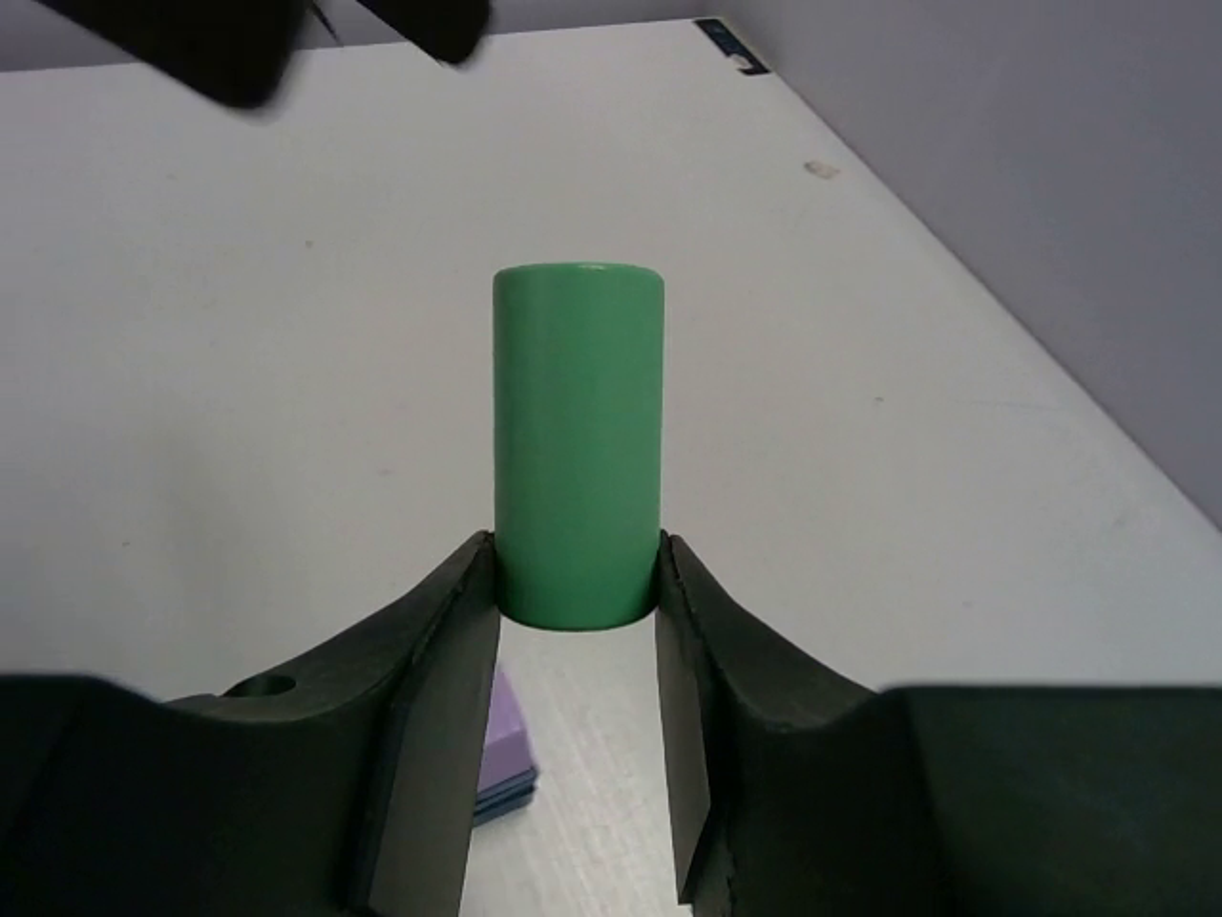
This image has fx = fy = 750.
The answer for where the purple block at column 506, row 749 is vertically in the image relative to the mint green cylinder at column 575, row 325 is down.
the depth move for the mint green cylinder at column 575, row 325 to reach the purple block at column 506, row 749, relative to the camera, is farther
